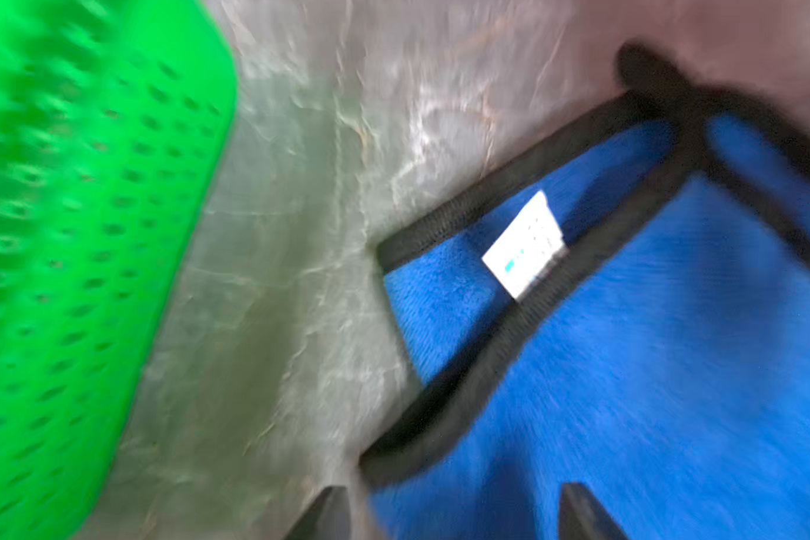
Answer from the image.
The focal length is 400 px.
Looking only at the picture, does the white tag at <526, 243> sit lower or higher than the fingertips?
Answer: higher
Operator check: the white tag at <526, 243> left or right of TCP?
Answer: right
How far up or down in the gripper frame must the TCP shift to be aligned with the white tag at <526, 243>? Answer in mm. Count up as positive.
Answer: 42
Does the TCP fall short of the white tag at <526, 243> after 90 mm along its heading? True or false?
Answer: false
